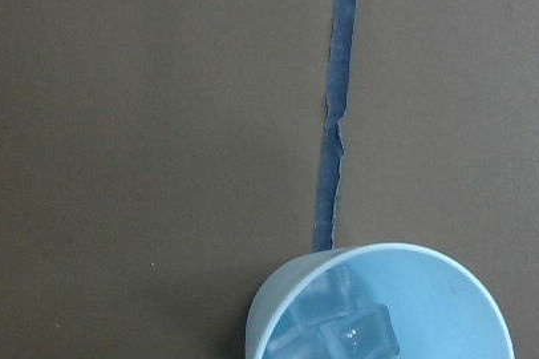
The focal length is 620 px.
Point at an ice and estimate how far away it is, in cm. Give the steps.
Pixel: (361, 338)
Edge pixels: (330, 354), (392, 327)
Apparent size = √((392 - 330)² + (354 - 327)²) = 68 px
True size ≈ 2.6 cm
Distance from the camera = focal length · true size / apparent size = 620 · 2.6 / 68 = 23.7 cm
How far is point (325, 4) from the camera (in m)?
0.26
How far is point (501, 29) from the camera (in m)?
0.28
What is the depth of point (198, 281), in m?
0.23
